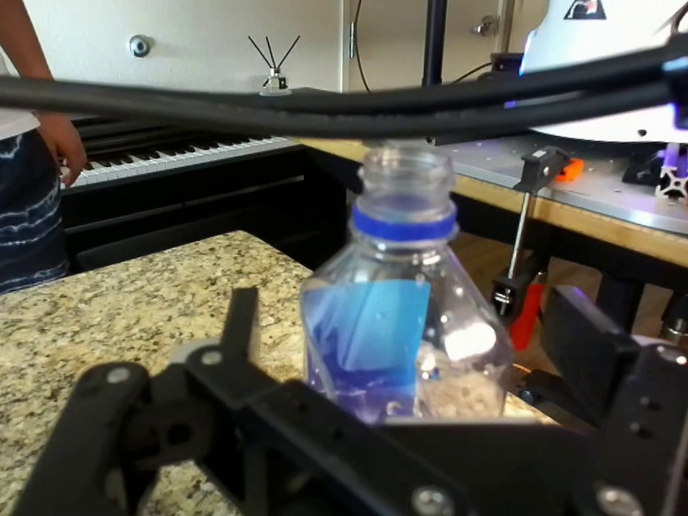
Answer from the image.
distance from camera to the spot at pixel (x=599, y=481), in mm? Around 75mm.
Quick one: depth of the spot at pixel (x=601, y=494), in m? Around 0.073m.
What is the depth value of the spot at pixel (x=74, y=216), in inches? Around 46.3in.
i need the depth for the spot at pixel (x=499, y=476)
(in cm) Around 8.6cm.
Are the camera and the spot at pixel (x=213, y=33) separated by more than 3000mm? No.
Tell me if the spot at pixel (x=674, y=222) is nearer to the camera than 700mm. Yes.
